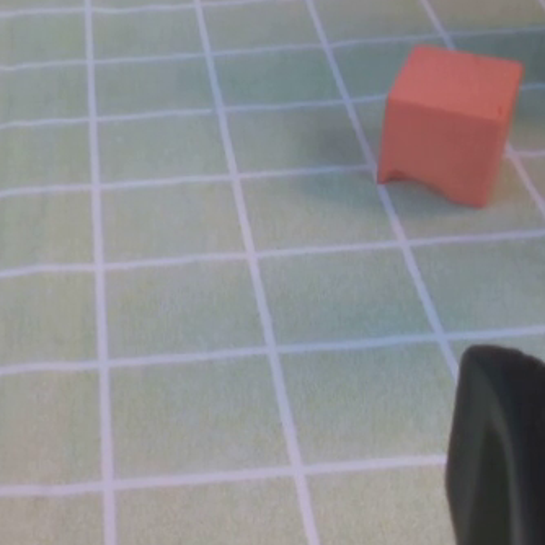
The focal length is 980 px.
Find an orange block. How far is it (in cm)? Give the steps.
Location: (449, 124)
Endpoints: (431, 187), (462, 52)
Apparent size = √((462 - 431)² + (187 - 52)²) = 139 px
True size ≈ 4.5 cm
Distance from the camera = focal length × true size / apparent size = 980 × 4.5 / 139 = 31.7 cm
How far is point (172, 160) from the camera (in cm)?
34.7
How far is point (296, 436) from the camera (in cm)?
25.8
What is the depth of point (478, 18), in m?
0.406
